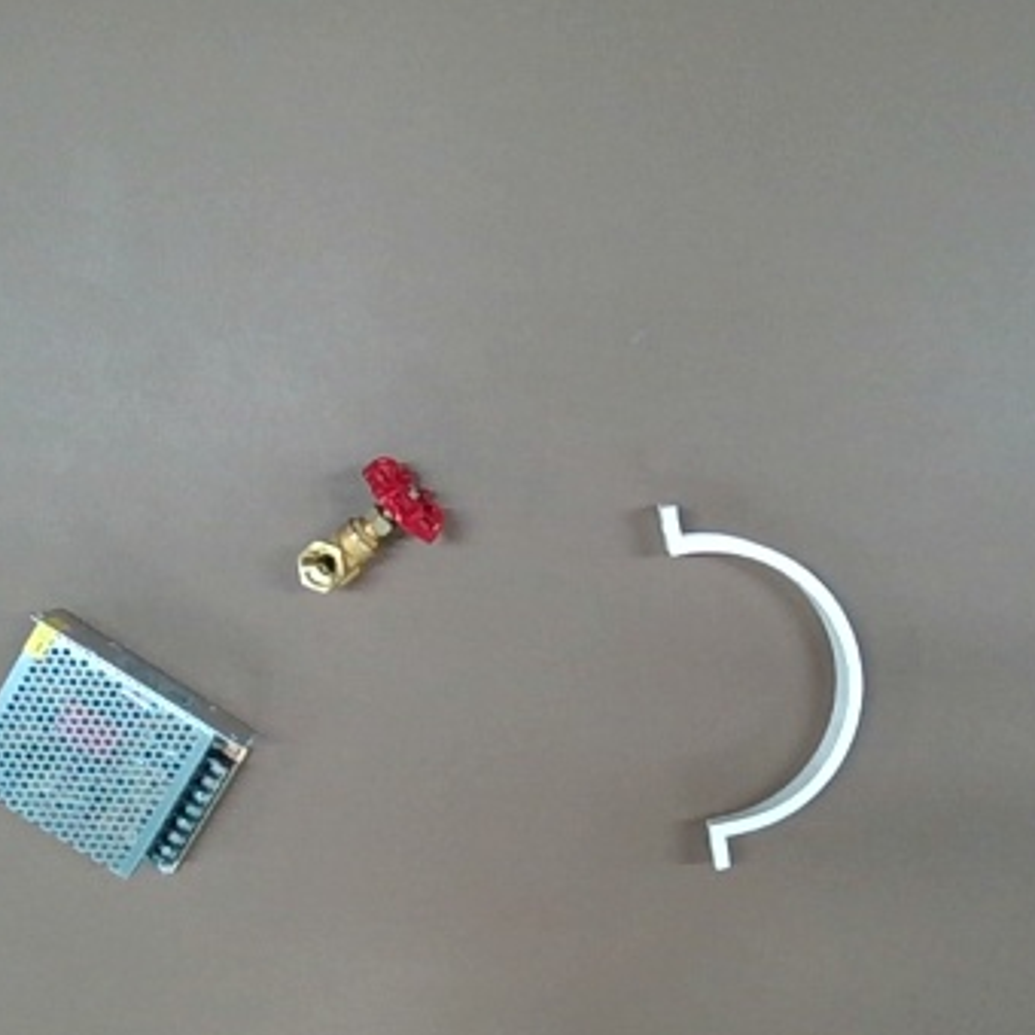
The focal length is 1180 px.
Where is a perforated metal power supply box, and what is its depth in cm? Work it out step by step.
Location: (98, 744)
Endpoints: (3, 689), (209, 814)
Apparent span = √((209 - 3)² + (814 - 689)²) = 241 px
True span ≈ 12.6 cm
Depth = focal length × true span / apparent span = 1180 × 12.6 / 241 = 61.7 cm
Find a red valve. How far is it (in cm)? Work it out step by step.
Location: (403, 497)
Endpoints: (373, 460), (435, 539)
Apparent span = √((435 - 373)² + (539 - 460)²) = 100 px
True span ≈ 5.1 cm
Depth = focal length × true span / apparent span = 1180 × 5.1 / 100 = 60.2 cm
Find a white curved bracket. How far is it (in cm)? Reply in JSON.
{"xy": [686, 543], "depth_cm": 61.8}
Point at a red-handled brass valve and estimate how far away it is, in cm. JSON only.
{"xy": [333, 561], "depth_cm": 61.5}
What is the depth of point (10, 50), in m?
0.601
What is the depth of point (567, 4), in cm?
59.1
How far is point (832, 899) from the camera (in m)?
0.667
